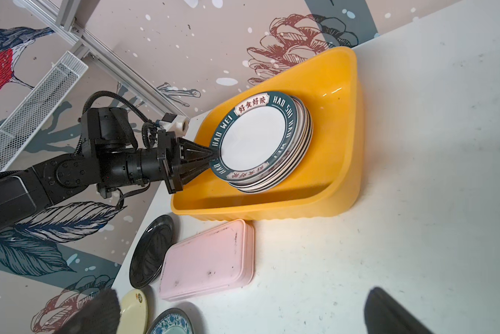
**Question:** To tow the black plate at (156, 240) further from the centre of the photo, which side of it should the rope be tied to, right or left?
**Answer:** Left.

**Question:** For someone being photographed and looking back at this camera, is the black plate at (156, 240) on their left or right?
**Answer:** Right.

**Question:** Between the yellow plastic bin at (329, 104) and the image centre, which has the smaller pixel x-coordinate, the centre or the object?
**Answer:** The centre.

